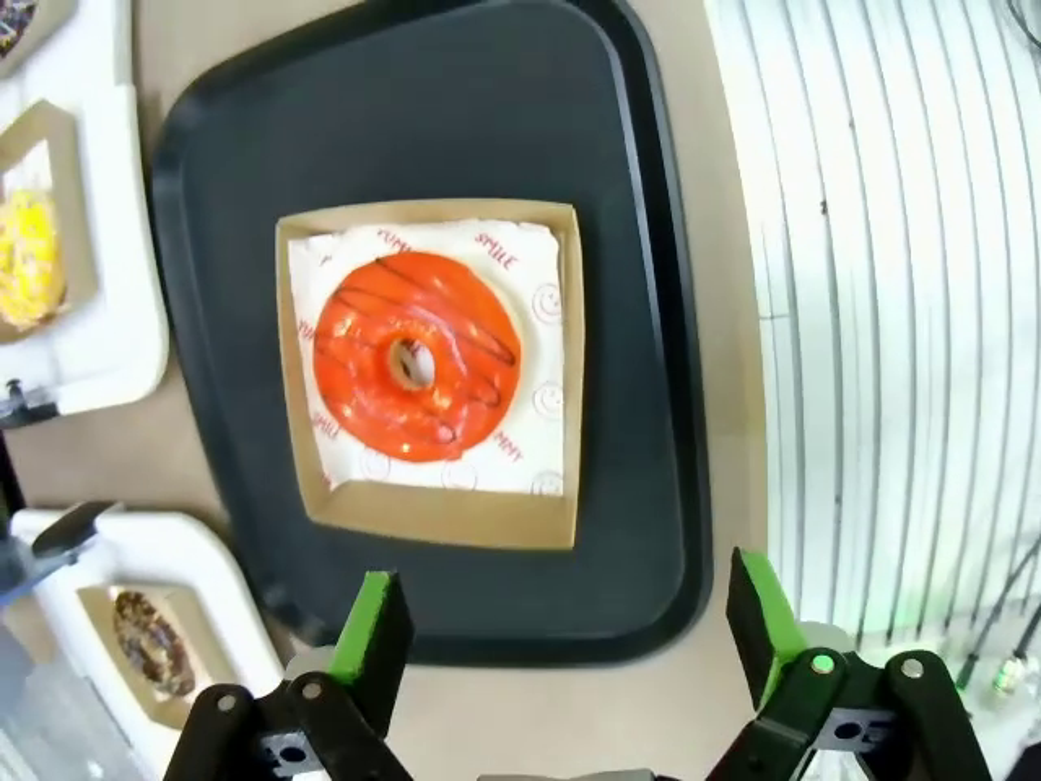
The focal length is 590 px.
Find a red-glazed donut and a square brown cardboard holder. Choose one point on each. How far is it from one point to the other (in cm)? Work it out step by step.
Red-glazed donut: at (425, 300), depth ≈ 23.1 cm
Square brown cardboard holder: at (449, 516), depth ≈ 26.9 cm
Difference across the image ≈ 9.4 cm
Depth difference = 26.9 − 23.1 = 3.8 cm
Straight-line distance = √(difference across the image² + depth difference²) = √(9.4² + 3.8²) = 10.1 cm
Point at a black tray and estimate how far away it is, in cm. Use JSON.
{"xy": [526, 98], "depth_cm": 23.3}
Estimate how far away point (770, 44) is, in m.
0.324
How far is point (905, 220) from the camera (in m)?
0.323
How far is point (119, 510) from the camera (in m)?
0.347
